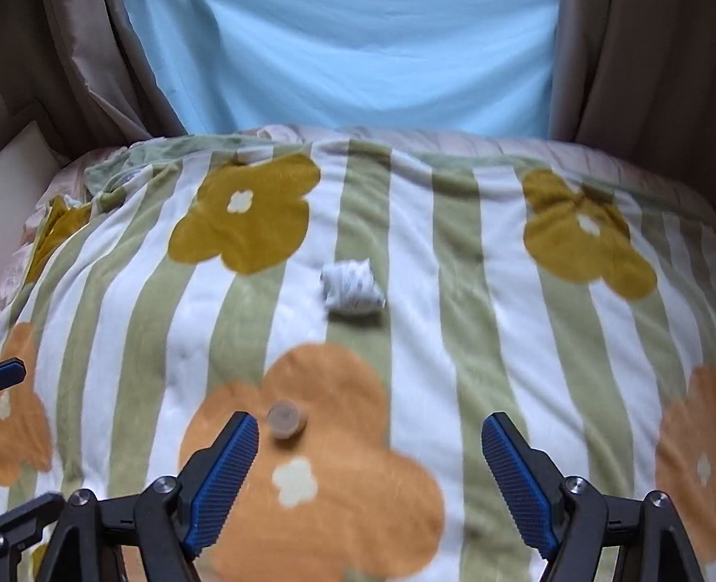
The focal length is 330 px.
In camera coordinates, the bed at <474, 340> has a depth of 357 mm.
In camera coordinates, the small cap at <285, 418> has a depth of 291 mm.
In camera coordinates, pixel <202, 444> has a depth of 298 mm.
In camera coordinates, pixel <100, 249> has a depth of 440 mm.
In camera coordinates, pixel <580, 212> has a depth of 443 mm.
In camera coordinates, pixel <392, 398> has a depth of 311 mm.
